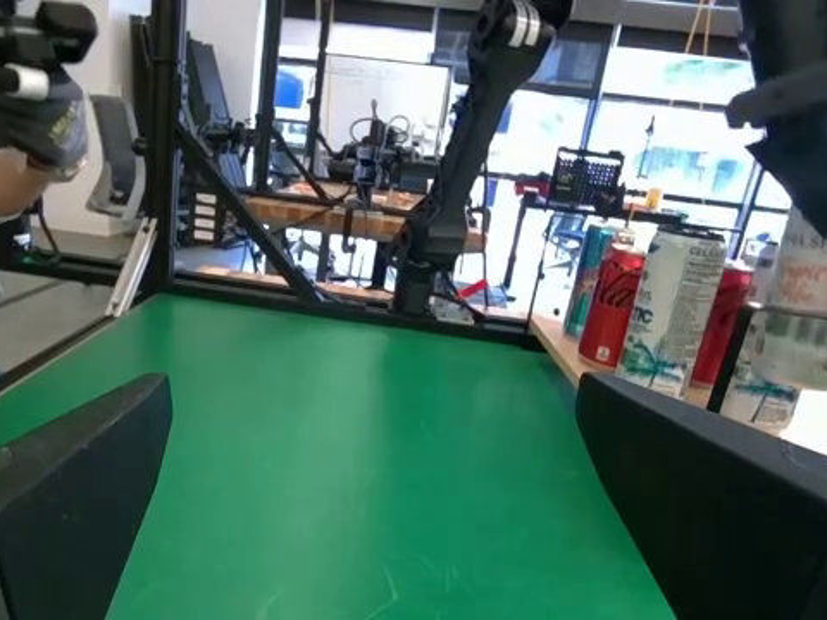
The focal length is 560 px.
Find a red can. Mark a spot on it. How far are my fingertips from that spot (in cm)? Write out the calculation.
Where the fingertips would meet: pixel (389, 405), depth: about 10.9 cm
Red can: pixel (738, 276), depth: about 51.6 cm
Forward = object depth - fingertip depth = 51.6 - 10.9 = 40.7 cm
Right of the fingertips: about 36.4 cm
Down from the fingertips: about -5.0 cm
Total distance = sqrt(forward^2 + right^2 + down^2) = sqrt(40.7^2 + 36.4^2 + (-5.0)^2) = 54.8 cm
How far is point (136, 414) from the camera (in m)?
0.089
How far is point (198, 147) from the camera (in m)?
0.808
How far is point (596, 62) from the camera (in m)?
3.682
